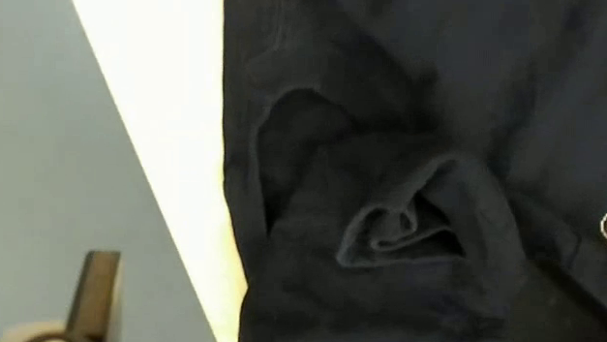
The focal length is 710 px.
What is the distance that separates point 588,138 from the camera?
13.72 inches

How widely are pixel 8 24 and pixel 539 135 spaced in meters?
1.35

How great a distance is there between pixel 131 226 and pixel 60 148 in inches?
9.60

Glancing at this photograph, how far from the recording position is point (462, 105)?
1.117 ft

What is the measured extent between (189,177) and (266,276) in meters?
0.08

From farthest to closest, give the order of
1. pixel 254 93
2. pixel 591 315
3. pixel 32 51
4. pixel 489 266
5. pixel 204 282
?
1. pixel 32 51
2. pixel 204 282
3. pixel 254 93
4. pixel 489 266
5. pixel 591 315

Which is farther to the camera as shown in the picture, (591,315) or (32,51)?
(32,51)

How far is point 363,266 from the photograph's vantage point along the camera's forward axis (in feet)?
1.17

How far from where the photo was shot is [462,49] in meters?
0.34

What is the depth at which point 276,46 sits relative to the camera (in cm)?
36.0

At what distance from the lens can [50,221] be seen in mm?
1666

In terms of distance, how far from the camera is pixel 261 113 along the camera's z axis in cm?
37.8

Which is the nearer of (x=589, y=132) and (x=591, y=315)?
(x=591, y=315)

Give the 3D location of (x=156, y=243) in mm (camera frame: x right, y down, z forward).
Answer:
(-346, 171, 1639)

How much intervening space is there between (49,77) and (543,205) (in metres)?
1.32

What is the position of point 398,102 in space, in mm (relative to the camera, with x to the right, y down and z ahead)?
(44, -33, 354)

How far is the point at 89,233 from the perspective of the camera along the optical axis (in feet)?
5.45

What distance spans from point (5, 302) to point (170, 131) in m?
1.65

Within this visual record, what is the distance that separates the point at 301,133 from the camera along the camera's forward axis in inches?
14.90

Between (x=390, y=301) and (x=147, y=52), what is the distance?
186 millimetres

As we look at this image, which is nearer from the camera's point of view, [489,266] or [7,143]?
[489,266]

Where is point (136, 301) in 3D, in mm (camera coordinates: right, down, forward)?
(-420, 329, 1736)

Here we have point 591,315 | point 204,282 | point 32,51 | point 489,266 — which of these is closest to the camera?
point 591,315
